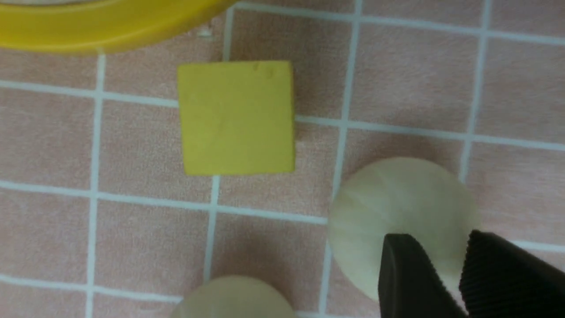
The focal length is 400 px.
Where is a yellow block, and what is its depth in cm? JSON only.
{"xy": [236, 96], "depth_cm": 10.7}
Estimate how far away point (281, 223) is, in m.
0.144
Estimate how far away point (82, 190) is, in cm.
14.7
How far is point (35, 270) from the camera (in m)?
0.152
